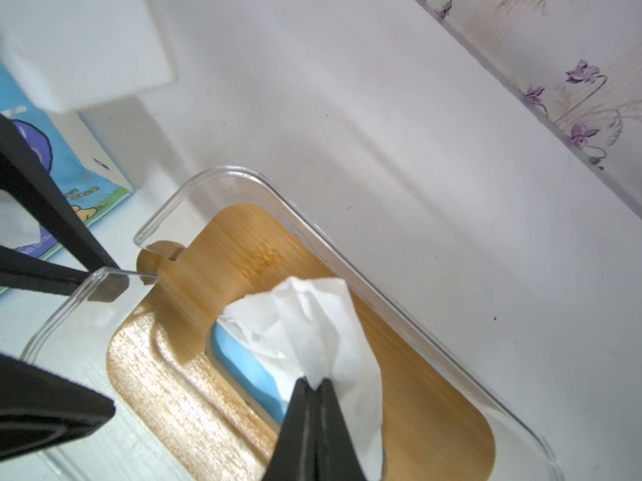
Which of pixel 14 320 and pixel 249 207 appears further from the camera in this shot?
pixel 14 320

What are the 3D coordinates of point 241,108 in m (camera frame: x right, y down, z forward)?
(-0.070, -0.108, 0.232)

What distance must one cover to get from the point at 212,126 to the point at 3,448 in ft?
0.70

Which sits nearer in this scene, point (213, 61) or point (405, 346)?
point (405, 346)

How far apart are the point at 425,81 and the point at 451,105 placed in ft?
0.11

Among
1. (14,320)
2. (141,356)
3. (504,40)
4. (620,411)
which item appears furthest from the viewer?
(504,40)

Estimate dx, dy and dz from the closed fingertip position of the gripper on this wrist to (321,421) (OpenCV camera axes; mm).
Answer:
(5, -5, -23)

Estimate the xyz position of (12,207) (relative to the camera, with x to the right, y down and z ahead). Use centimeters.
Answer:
(-13.0, -1.3, 10.7)

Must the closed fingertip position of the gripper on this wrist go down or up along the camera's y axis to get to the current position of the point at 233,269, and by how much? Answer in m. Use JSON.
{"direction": "up", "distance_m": 0.037}

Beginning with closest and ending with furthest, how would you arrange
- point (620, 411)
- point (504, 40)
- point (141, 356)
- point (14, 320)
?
1. point (141, 356)
2. point (14, 320)
3. point (620, 411)
4. point (504, 40)

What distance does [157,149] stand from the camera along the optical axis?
217 mm

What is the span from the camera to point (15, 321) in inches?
7.34

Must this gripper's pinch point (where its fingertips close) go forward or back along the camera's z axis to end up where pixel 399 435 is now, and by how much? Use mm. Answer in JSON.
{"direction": "forward", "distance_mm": 29}

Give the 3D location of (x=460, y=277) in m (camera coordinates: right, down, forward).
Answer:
(0.112, 0.028, 0.225)

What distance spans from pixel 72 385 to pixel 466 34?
40.1 centimetres

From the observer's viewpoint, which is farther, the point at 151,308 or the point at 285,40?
the point at 285,40

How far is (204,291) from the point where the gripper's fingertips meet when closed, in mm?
68

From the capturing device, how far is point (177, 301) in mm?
128

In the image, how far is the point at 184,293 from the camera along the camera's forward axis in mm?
129

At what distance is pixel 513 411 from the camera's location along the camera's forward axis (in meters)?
0.21

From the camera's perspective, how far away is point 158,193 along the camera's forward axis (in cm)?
21.1

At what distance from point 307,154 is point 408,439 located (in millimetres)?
193

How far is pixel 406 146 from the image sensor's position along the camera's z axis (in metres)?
0.24

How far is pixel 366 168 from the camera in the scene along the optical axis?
234mm

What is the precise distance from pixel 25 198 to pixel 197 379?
0.10 meters

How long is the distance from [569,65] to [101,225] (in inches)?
16.83

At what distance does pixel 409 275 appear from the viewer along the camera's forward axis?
0.725ft
